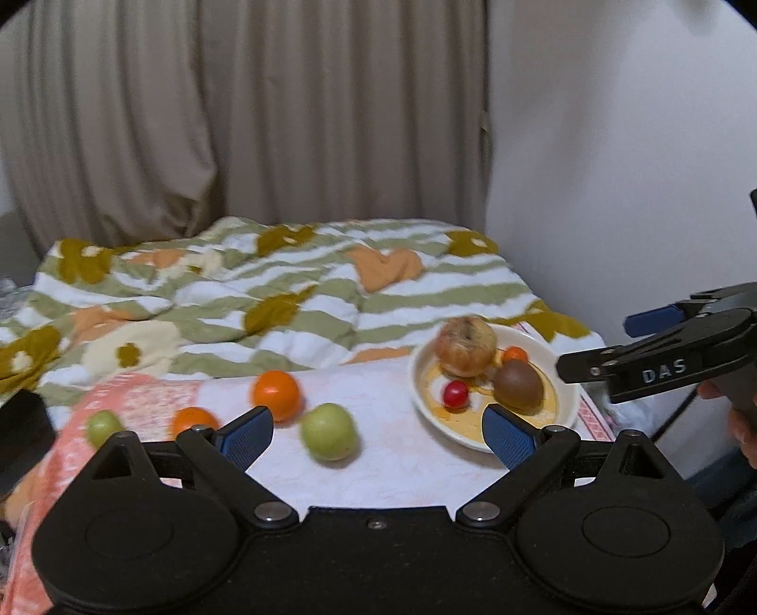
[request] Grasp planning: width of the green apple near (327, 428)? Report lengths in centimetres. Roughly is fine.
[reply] 5 cm
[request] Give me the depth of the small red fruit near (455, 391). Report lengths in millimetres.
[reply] 363 mm
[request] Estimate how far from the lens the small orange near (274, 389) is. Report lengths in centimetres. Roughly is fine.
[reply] 35 cm
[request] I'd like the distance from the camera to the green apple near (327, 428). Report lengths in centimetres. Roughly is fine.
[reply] 31 cm
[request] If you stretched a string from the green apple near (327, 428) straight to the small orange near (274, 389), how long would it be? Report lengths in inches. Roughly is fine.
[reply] 3 in
